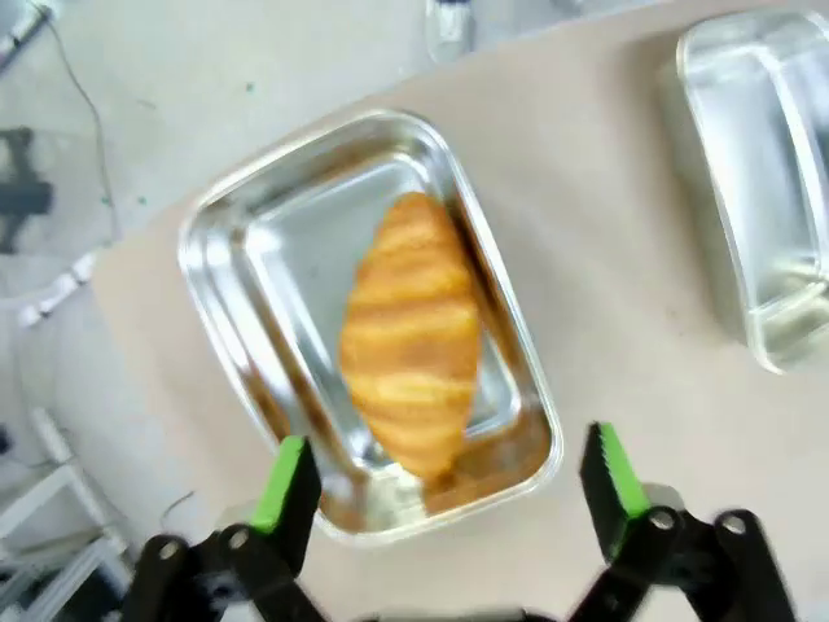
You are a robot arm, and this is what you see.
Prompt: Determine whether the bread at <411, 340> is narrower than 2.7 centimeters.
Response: No

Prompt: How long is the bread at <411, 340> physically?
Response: 12.5 centimeters

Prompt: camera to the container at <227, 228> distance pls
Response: 21.5 centimeters

